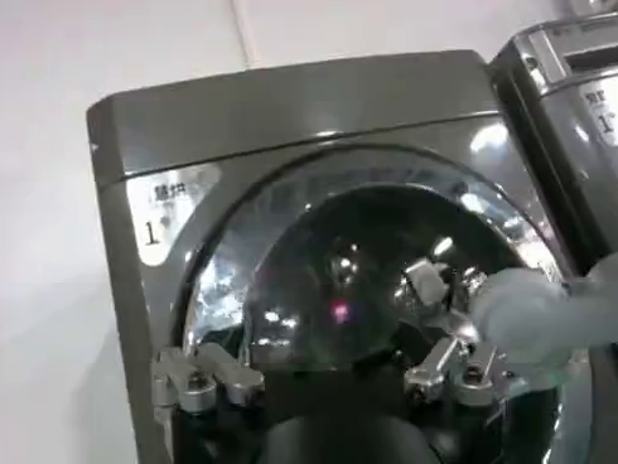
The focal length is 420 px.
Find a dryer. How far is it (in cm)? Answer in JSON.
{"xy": [314, 184], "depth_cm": 53.8}
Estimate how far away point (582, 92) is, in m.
0.666
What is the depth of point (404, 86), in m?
0.600
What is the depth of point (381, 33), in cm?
142.3
